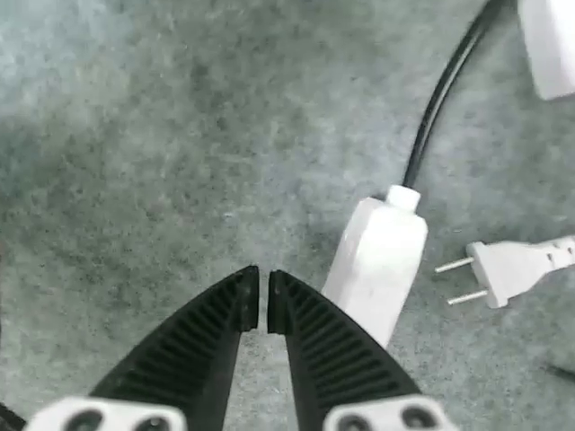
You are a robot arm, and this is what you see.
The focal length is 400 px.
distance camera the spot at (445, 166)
149 mm

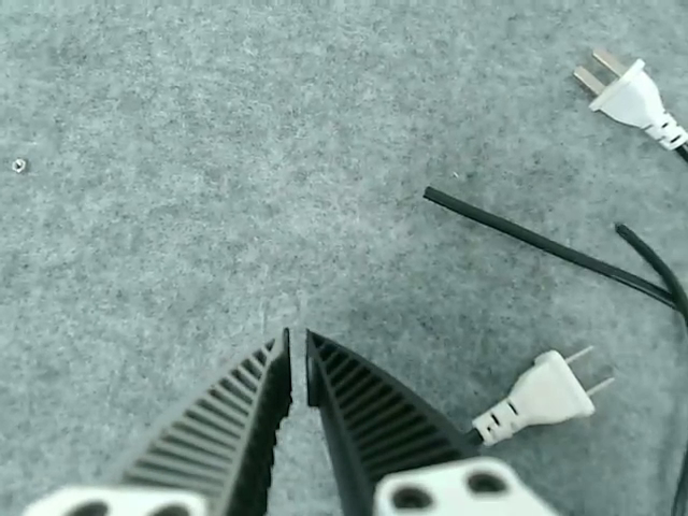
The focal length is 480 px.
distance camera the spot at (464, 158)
206 mm

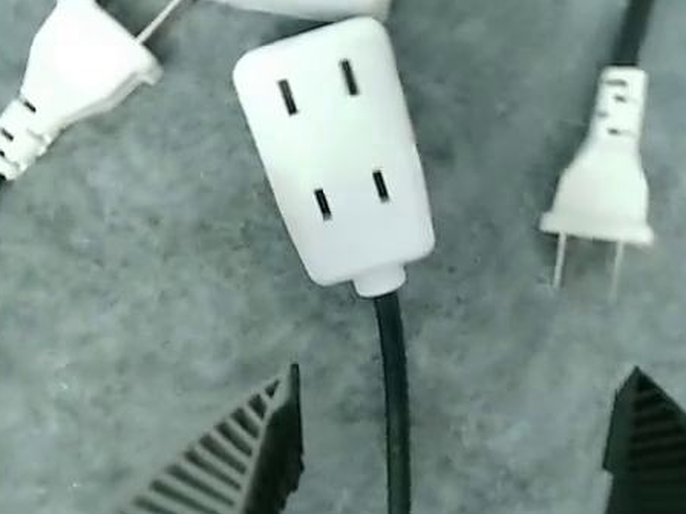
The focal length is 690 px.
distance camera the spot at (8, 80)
152 mm

